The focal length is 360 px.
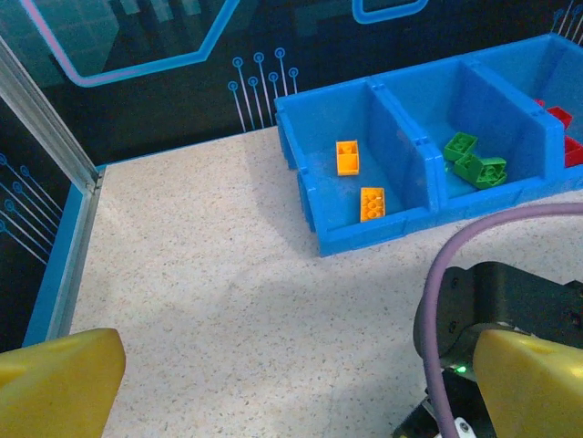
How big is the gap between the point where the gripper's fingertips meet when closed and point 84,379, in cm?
5.0

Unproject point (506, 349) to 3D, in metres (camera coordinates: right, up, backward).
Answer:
(0.049, -0.030, -0.079)

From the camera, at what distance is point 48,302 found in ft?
1.624

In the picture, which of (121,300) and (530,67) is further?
(530,67)

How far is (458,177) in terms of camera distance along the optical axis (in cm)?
52.9

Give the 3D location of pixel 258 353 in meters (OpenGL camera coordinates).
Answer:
(-0.038, -0.153, -0.401)

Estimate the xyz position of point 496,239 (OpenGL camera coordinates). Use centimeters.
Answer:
(26.6, -2.7, -45.6)

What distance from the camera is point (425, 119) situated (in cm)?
60.6

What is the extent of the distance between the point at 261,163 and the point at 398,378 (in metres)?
0.392

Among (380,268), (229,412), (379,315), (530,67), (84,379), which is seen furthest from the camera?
(530,67)

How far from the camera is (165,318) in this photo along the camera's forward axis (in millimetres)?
444

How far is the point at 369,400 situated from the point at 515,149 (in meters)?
0.373

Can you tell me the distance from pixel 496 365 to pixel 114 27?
63.3 cm

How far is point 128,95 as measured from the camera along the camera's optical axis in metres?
0.606

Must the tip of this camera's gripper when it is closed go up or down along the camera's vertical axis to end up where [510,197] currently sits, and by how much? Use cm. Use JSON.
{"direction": "up", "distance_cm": 6.1}

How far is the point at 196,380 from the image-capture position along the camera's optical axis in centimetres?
39.1

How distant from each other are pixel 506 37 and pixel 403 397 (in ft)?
2.199

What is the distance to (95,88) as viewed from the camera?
587 millimetres

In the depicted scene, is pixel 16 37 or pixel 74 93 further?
pixel 74 93

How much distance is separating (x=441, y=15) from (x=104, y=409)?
72.3cm

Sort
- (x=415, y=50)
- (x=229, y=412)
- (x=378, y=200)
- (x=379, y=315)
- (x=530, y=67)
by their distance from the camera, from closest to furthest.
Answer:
(x=229, y=412)
(x=379, y=315)
(x=378, y=200)
(x=530, y=67)
(x=415, y=50)

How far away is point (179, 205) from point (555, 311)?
509 mm

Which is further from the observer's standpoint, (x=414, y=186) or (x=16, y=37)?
(x=16, y=37)

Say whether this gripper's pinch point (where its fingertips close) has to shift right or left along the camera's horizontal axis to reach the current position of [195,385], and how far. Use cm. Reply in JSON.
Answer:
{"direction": "left", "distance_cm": 10.7}

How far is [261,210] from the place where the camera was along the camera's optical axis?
542 millimetres

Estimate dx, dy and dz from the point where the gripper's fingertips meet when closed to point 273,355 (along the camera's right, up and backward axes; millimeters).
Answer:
(-21, -119, -304)

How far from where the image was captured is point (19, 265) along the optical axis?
49.4cm
